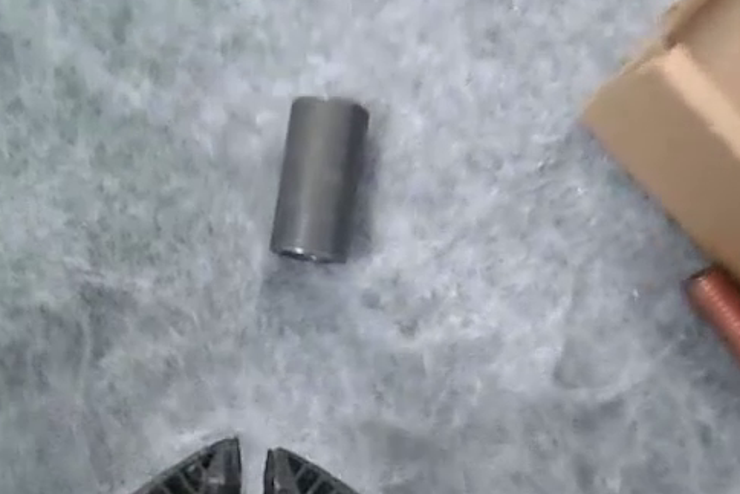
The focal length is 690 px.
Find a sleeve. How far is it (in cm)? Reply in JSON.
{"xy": [321, 176], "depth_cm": 15.8}
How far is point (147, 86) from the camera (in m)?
0.170
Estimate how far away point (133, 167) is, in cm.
17.1
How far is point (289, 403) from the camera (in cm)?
17.3
